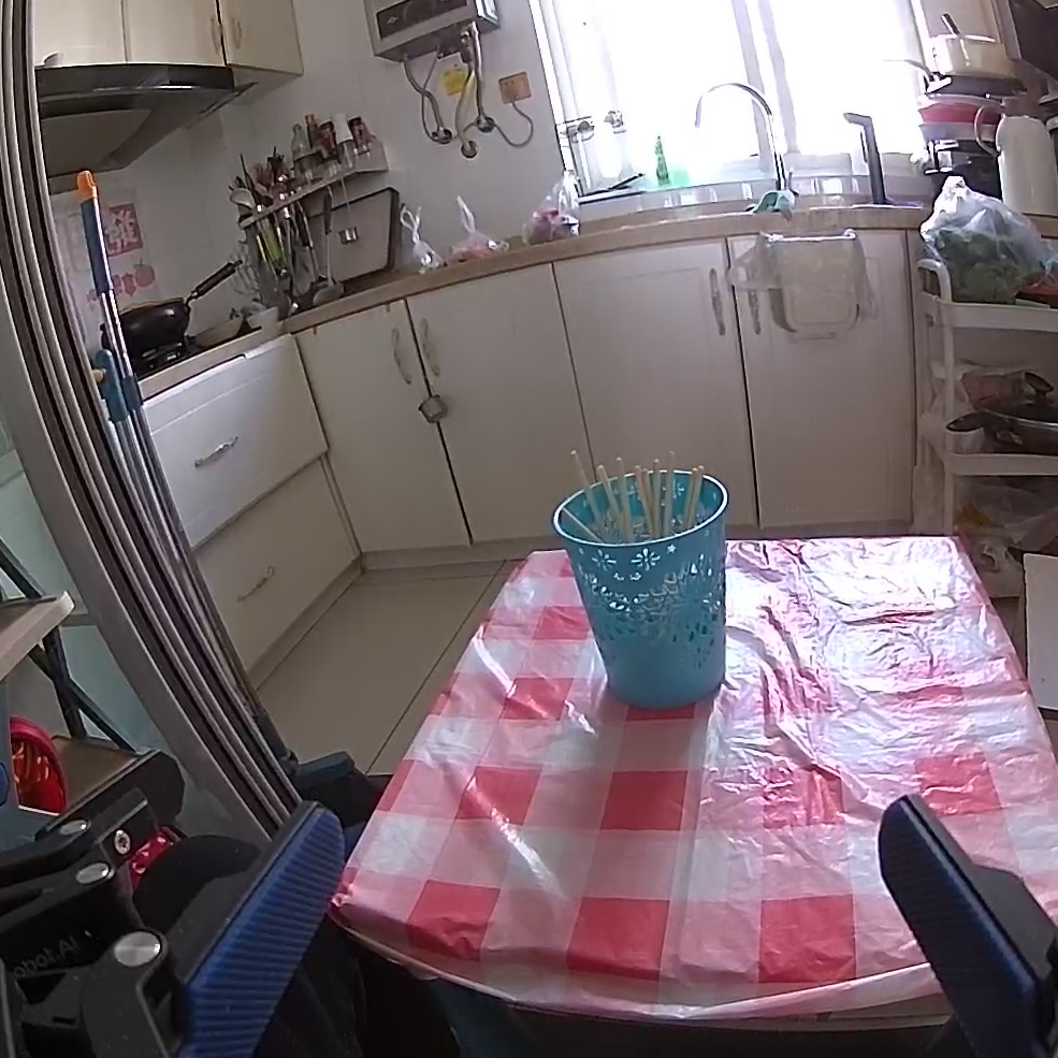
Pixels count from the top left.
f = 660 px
From the viewpoint of someone standing in front of the camera but facing away from the lens, on which side, right or left, does the trolley sit relative to the blue perforated cup?
Options: left | right
right
If something struck the trolley on its left as seen in the photo, would the trolley move toward the middle or the edge of the frame?
Options: the middle | the edge
the edge
If a hook dragged the red-and-white checked plastic cover near (x=721, y=797) horizontally until it lined up with the picture's centre, would it move right or left?
Options: right | left
left
Is it correct to say that the trolley sits nearer to the camera than the blue perforated cup?
Options: no | yes
no
